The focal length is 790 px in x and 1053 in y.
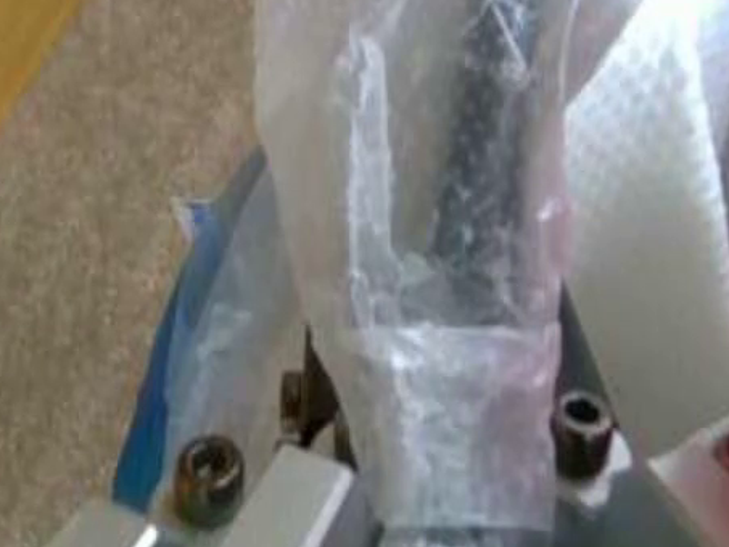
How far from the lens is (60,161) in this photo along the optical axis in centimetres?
44.3

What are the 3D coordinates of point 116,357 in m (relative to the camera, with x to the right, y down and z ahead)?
(-0.130, 0.033, 0.403)

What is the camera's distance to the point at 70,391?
15.46 inches

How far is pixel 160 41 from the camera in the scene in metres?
0.486

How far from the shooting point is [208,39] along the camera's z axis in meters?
0.492

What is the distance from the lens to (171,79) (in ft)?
1.562

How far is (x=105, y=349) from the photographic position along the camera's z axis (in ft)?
1.325

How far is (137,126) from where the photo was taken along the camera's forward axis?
46.0 cm

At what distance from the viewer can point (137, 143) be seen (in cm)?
45.5

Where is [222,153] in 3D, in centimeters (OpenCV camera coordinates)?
(-8.5, -5.3, 46.2)

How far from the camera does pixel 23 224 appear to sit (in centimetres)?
42.5

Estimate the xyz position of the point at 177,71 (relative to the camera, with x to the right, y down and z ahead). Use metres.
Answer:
(-0.117, -0.094, 0.479)
